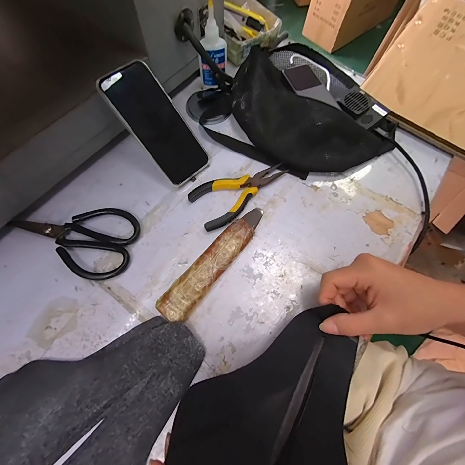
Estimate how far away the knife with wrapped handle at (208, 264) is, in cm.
31.1
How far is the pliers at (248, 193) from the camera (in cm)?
34.9
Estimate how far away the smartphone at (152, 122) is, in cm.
33.6
